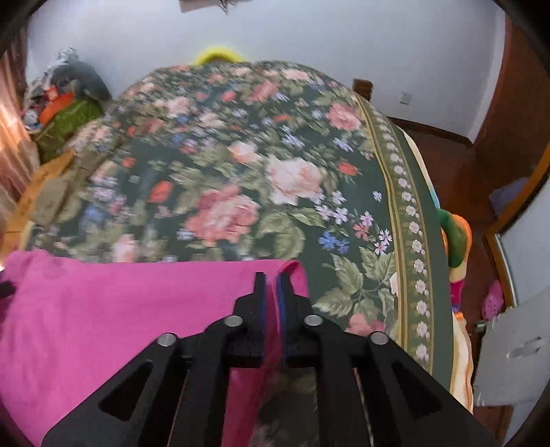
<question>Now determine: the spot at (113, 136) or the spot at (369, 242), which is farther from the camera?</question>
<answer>The spot at (113, 136)</answer>
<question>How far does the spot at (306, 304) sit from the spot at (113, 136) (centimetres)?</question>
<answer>58.1 centimetres</answer>
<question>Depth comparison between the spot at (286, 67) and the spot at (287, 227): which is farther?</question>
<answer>The spot at (286, 67)</answer>
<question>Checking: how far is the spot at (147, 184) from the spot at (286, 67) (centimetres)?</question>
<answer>35.5 centimetres</answer>
